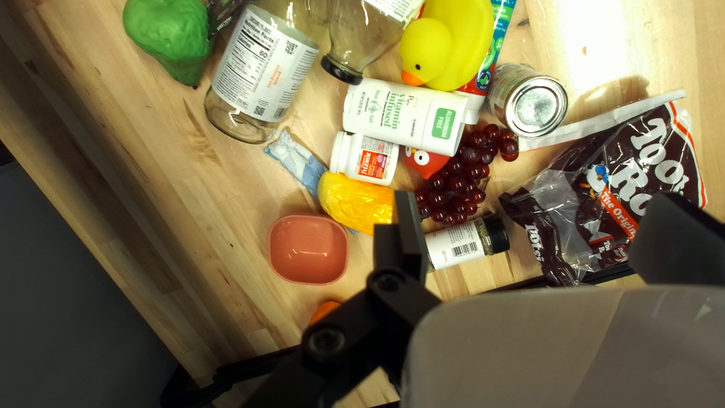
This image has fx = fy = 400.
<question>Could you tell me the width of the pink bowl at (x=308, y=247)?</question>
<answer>Approx. 9.5 cm</answer>
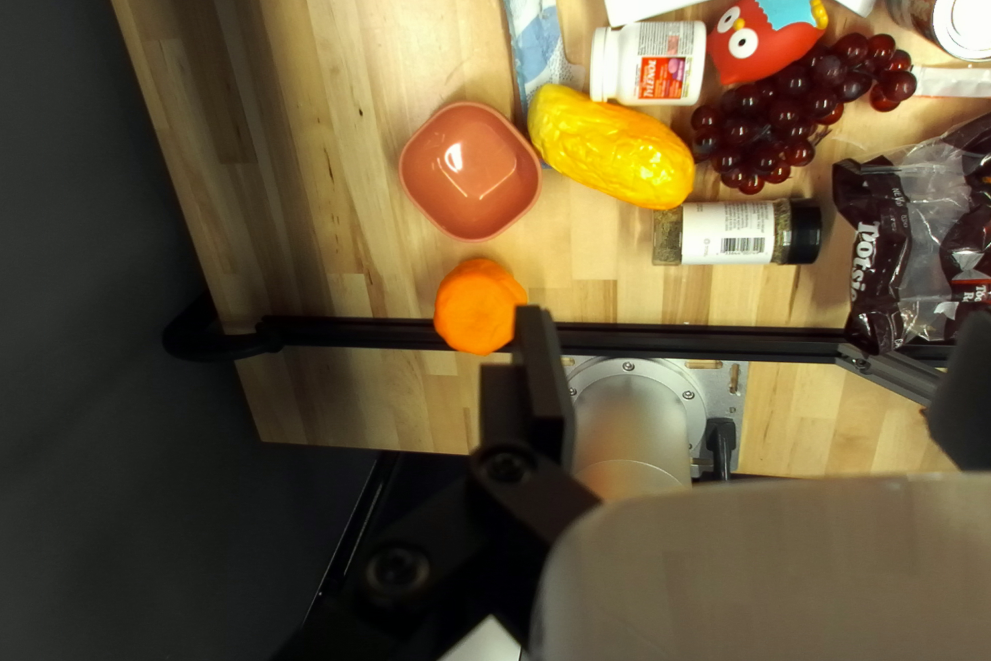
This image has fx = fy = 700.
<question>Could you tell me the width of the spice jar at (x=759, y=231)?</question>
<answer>Approx. 4.1 cm</answer>
